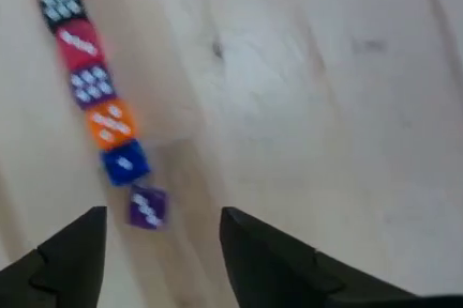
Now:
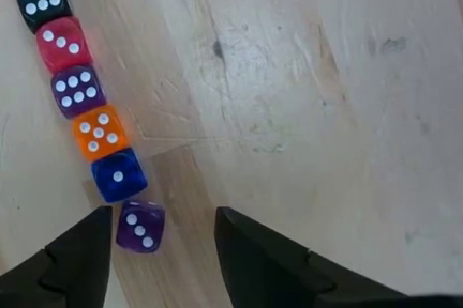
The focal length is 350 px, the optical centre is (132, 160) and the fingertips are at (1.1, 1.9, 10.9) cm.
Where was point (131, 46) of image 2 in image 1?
[140, 45]
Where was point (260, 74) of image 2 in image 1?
[256, 72]
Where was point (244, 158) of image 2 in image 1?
[241, 148]
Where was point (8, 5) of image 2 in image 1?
[29, 8]
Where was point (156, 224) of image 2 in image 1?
[160, 204]
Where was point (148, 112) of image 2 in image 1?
[154, 104]
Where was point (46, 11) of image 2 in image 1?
[65, 15]
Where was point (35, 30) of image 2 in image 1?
[54, 30]
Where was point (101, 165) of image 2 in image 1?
[111, 152]
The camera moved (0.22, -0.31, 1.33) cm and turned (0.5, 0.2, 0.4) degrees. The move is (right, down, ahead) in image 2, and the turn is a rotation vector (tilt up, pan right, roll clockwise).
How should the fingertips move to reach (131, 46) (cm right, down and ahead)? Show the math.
Match in image 1: (140, 45)
Lens distortion: small
Corrected for the turn = (140, 45) rotated by (-0.5, -0.2, -0.4) degrees = (138, 48)
Disparity in x = 138 − 131 = 7 px, too small to triangulate
Depth by eye ≈ 11.2 cm
Right of the camera = (x − centre x) × depth ÷ focal length = (131 − 132) × 11.2 ÷ 350 = 0.0 cm
Down from the camera = (y − centre y) × depth ÷ focal length = (46 − 160) × 11.2 ÷ 350 = -3.6 cm
Offset = (right, down, depth) − fingertips = (0.0, -3.6, 11.2) − (1.1, 1.9, 10.9) = (-1.1, -5.5, 0.3) cm
Between the fingers? no
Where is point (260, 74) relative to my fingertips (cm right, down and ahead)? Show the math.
Match in image 1: (256, 72)
Lens distortion: small
Corrected for the turn = (256, 72) rotated by (-0.5, -0.2, -0.4) degrees = (254, 74)
Disparity in x = 254 − 260 = -6 px, too small to triangulate
Depth by eye ≈ 11.1 cm
Right of the camera = (x − centre x) × depth ÷ focal length = (260 − 132) × 11.1 ÷ 350 = 4.1 cm
Down from the camera = (y − centre y) × depth ÷ focal length = (74 − 160) × 11.1 ÷ 350 = -2.7 cm
Offset = (right, down, depth) − fingertips = (4.1, -2.7, 11.1) − (1.1, 1.9, 10.9) = (3.0, -4.6, 0.2) cm
Between the fingers? no
